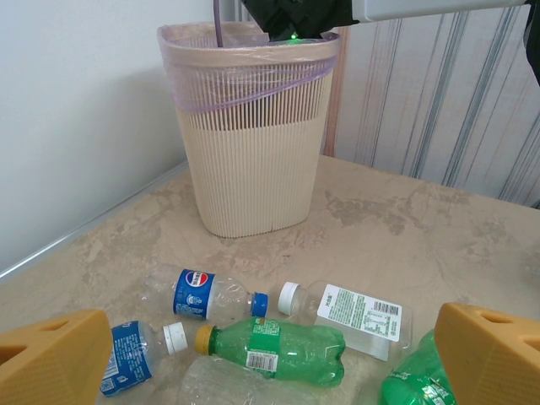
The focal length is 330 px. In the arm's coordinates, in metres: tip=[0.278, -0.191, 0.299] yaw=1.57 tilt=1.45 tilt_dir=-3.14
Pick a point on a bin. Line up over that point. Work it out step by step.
Bin: pixel (253, 161)
Going straight down, the gripper lands: below the picture
Offset right in the picture ≈ -0.024 m
Offset up in the picture ≈ 0.367 m
Picture right, in the arm's axes = (cos(yaw), sin(yaw)) = (cos(1.57), sin(1.57)) = (0.001, 1.000)
Picture up, in the arm's axes = (-sin(yaw), cos(yaw)) = (-1.000, 0.001)
Move = offset right * picture right + offset up * picture up = -0.024 * (0.001, 1.000) + 0.367 * (-1.000, 0.001) = (-0.367, -0.024) m
New position = tip + move = (0.278, -0.191) + (-0.367, -0.024) = (-0.089, -0.215) m
Distance to move = sqrt((-0.367)^2 + (-0.024)^2) = 0.368 m
Lined up already (within 0.02 m)? 0.368 >= 0.02, so no
